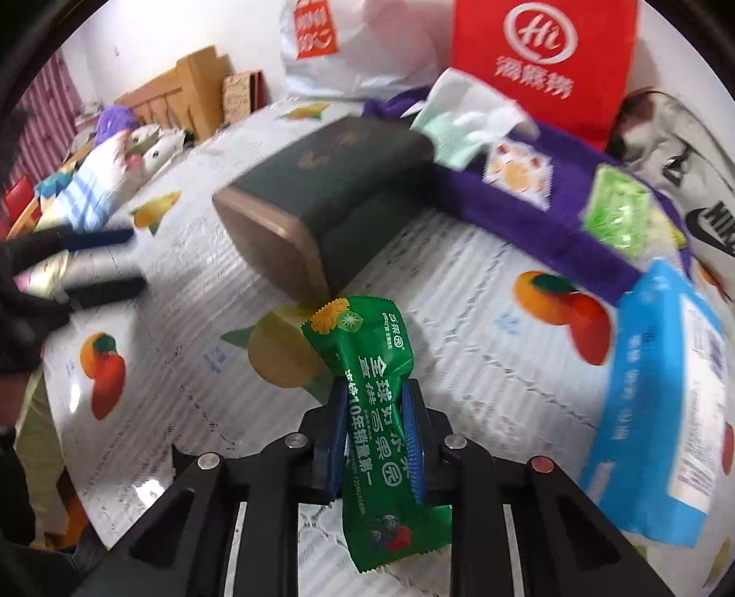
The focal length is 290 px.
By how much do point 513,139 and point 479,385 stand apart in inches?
9.64

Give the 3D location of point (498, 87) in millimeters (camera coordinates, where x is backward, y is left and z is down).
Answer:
(-266, -164, -274)

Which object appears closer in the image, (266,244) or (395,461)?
(395,461)

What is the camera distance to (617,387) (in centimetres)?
11.0

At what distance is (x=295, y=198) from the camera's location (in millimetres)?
125

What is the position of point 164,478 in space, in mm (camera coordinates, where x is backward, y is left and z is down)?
(-108, 117, 100)

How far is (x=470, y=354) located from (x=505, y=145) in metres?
0.185

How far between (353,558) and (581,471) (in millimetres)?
125

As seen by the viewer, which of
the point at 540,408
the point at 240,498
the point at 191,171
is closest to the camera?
the point at 240,498

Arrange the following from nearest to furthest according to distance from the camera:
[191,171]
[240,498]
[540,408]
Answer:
[240,498]
[540,408]
[191,171]

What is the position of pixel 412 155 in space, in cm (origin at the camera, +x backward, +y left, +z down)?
(-15.1, -2.6, -8.3)

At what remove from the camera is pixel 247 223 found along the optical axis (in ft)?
0.427

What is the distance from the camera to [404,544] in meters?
0.075

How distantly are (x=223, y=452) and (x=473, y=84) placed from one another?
0.341m

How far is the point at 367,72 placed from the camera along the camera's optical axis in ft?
0.973

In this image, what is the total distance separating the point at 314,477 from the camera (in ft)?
0.215

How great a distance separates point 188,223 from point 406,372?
229mm

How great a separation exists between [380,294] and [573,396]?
0.131 metres

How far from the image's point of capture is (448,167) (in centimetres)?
17.6

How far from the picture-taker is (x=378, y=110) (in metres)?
0.231

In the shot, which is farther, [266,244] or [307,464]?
[266,244]

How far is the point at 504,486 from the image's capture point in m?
0.059
